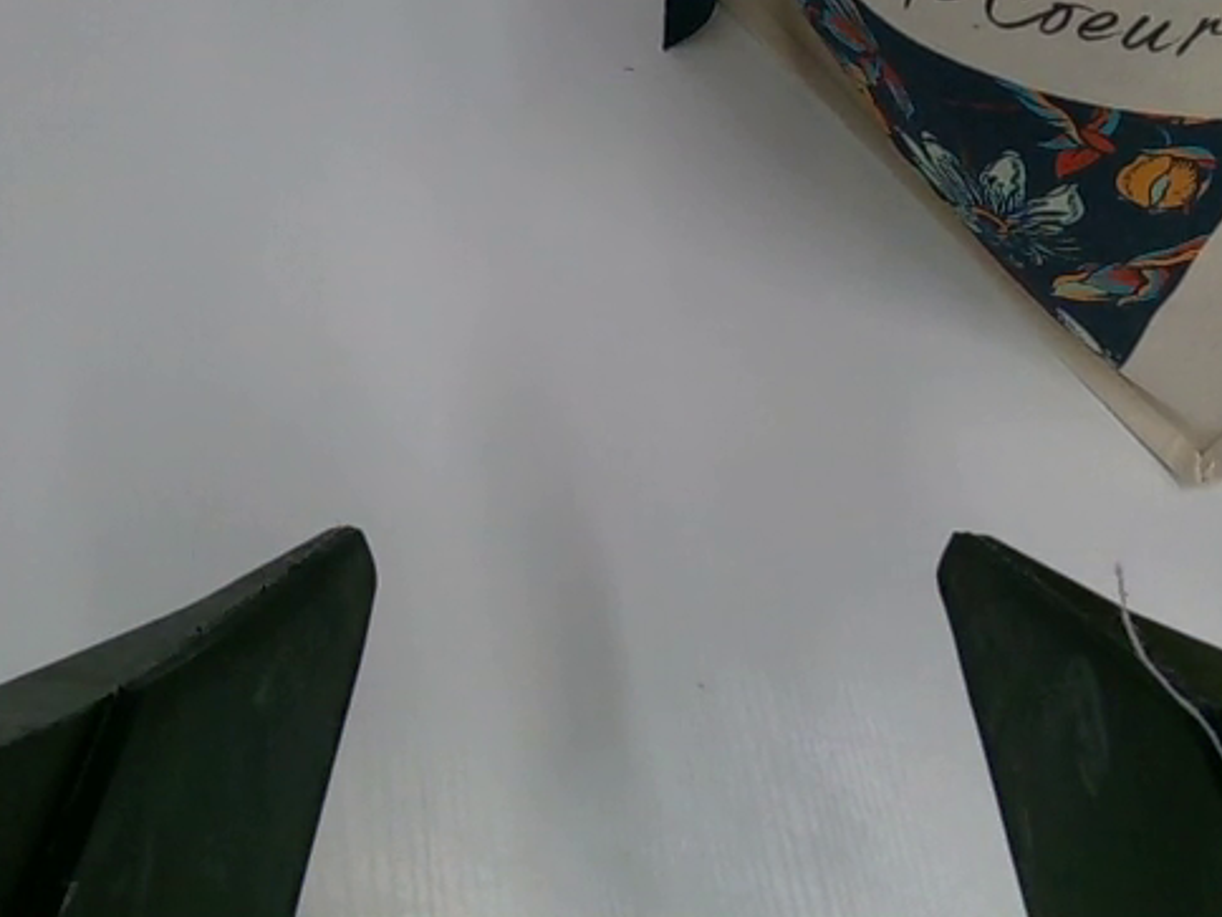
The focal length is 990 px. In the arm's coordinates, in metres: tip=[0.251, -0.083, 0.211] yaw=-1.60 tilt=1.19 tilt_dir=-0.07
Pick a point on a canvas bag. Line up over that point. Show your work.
Canvas bag: at (1170, 54)
Spot straight below the gripper: (621, 675)
Gap right in the picture ≈ 0.122 m
Gap up in the picture ≈ 0.132 m
Picture right, in the arm's axes = (cos(yaw), sin(yaw)) = (cos(-1.60), sin(-1.60)) = (-0.029, -1.000)
Picture up, in the arm's axes = (-sin(yaw), cos(yaw)) = (1.000, -0.029)
Move = gap right × picture right + gap up × picture up = 0.122 × (-0.029, -1.000) + 0.132 × (1.000, -0.029) = (0.128, -0.126) m
Target = tip + move = (0.251, -0.083) + (0.128, -0.126) = (0.379, -0.209) m
Distance to move = √(0.128² + (-0.126)²) = 0.180 m
Lined up to begin with (within 0.02 m)? 0.180 ≥ 0.02, so no
